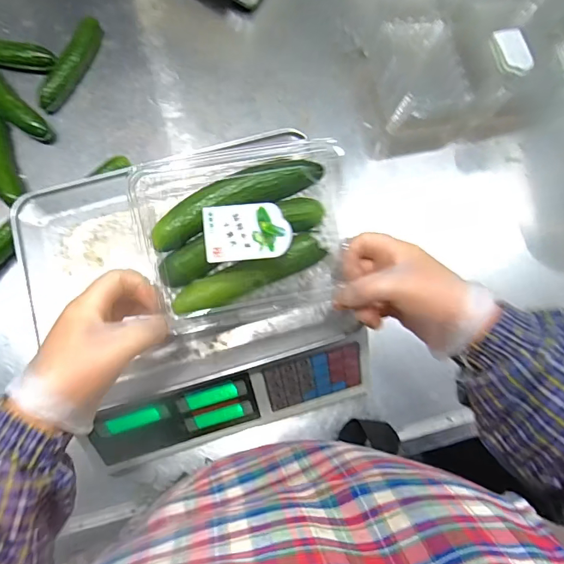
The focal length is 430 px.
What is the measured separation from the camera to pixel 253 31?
26.13 inches

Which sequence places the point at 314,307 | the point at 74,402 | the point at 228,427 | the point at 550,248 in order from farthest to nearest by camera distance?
the point at 550,248
the point at 228,427
the point at 314,307
the point at 74,402

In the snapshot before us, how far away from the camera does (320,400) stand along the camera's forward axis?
501mm

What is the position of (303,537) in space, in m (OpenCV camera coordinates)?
(0.011, 0.129, 0.212)

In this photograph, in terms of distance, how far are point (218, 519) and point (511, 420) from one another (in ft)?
0.74

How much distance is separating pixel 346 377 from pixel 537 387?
0.717 ft

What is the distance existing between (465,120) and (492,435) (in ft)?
1.50

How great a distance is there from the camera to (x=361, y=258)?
37.2 centimetres

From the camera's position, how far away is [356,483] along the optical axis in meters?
0.25

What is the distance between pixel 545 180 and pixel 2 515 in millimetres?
949

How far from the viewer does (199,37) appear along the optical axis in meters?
0.66

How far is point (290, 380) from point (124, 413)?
0.18 m

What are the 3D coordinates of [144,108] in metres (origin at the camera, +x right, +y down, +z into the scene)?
(-0.199, -0.249, 0.622)

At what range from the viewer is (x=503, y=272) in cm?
102.2

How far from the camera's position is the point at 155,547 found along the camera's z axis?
22.1 cm

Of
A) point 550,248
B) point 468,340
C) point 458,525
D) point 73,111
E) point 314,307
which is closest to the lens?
point 458,525

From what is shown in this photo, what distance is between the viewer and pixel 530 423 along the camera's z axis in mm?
312

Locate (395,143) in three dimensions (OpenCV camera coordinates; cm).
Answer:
(15.9, -19.5, 62.0)

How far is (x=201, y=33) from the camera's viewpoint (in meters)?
0.66

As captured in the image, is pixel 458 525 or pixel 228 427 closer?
pixel 458 525

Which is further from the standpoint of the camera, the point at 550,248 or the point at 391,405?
the point at 550,248

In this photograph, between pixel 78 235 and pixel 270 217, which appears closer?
pixel 270 217

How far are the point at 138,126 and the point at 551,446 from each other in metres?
0.60
